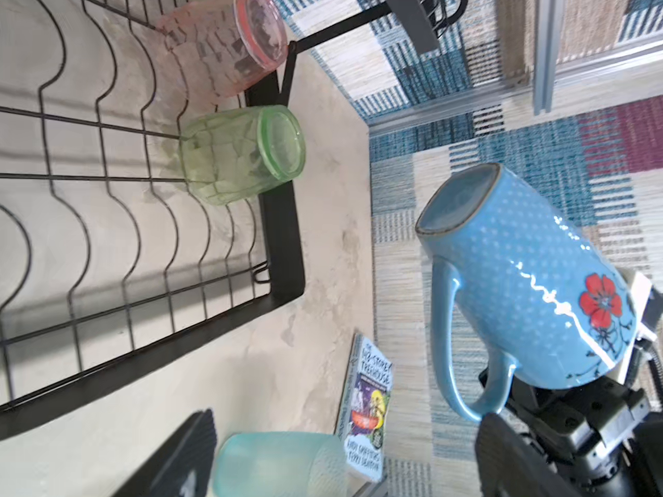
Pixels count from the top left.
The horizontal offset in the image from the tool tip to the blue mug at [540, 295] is 0.091 meters right.
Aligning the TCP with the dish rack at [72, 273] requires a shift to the left.
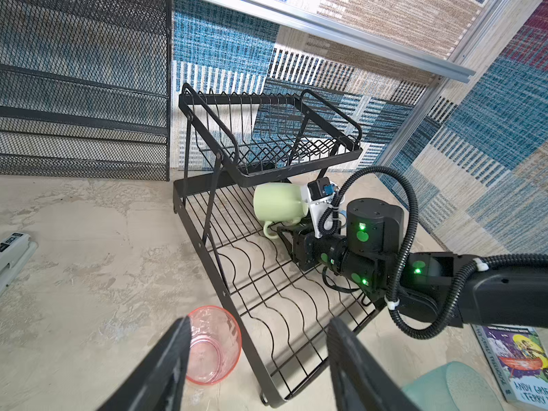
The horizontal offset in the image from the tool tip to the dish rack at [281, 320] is 0.039 meters right.
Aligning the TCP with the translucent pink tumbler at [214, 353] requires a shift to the left.
